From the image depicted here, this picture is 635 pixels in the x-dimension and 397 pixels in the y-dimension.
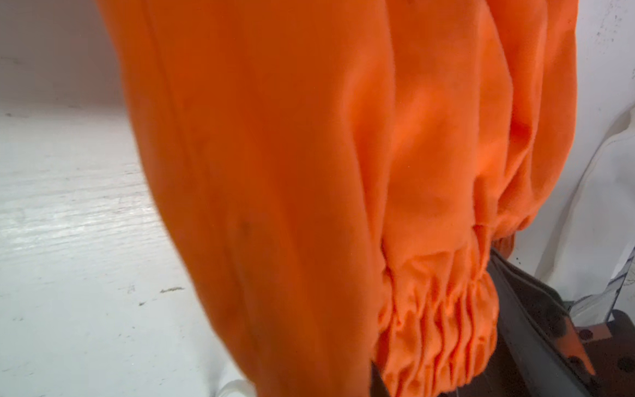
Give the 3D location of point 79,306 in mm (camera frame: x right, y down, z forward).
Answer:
(-100, 42, 160)

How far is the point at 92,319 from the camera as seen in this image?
0.166 meters

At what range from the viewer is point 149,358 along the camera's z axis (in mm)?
188

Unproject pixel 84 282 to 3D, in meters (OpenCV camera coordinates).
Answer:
(-0.096, 0.032, 0.157)

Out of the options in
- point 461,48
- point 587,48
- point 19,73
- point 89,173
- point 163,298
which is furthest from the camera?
point 587,48

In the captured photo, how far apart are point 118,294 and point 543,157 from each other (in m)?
0.191

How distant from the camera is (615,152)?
14.93 inches

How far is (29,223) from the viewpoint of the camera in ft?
0.455

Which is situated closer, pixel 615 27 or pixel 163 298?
pixel 163 298

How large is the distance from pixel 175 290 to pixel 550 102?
0.186 metres

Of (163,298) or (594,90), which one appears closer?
(163,298)

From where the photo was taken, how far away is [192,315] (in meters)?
0.191

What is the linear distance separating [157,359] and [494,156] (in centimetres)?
17.8

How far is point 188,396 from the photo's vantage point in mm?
210

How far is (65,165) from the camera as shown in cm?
13.7

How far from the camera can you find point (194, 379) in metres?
0.208

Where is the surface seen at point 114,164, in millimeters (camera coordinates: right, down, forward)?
(-79, -13, 145)

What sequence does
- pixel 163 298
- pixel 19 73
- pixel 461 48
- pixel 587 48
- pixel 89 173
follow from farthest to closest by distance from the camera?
pixel 587 48 → pixel 163 298 → pixel 89 173 → pixel 19 73 → pixel 461 48

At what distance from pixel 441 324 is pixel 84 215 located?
0.446ft

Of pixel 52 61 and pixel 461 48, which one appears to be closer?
pixel 461 48

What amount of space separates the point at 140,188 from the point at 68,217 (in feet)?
0.087

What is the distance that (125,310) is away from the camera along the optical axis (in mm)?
171

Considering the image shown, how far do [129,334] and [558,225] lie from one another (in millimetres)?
407
